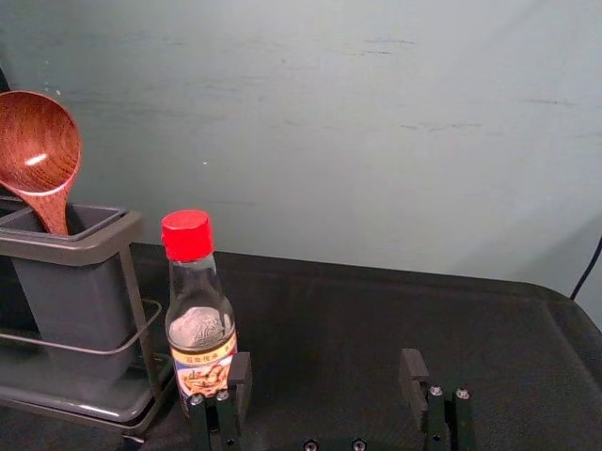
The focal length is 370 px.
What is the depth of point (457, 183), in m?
0.75
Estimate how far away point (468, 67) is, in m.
0.65
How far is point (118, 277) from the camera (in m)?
0.25
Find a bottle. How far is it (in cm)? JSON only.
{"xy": [199, 318], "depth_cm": 25.0}
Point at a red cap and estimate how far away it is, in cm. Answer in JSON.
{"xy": [186, 237], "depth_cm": 22.4}
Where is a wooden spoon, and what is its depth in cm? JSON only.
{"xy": [40, 140], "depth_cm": 25.4}
